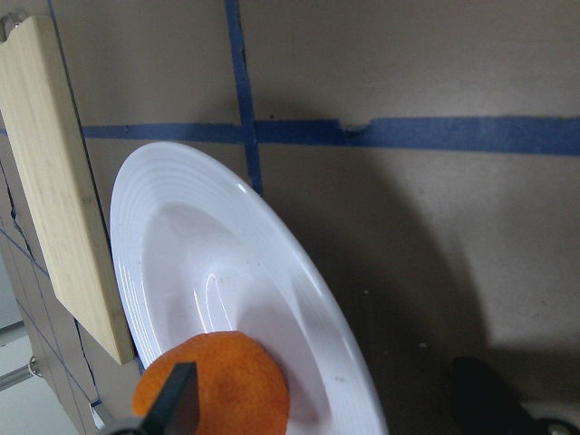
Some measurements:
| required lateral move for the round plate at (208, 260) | Left |
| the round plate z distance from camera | 9.1 in |
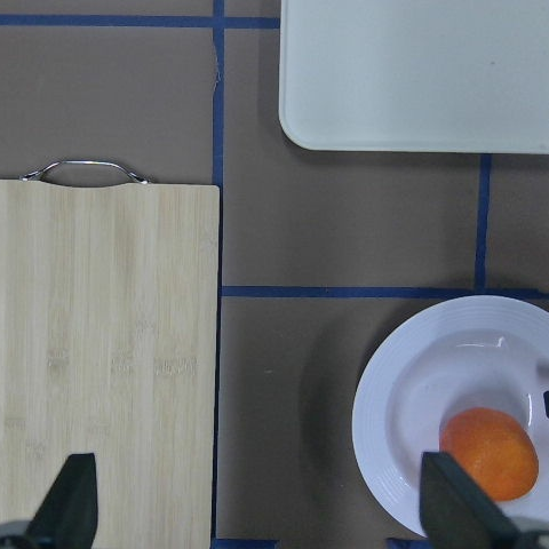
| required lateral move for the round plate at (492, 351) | Right |
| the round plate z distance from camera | 18.7 in |
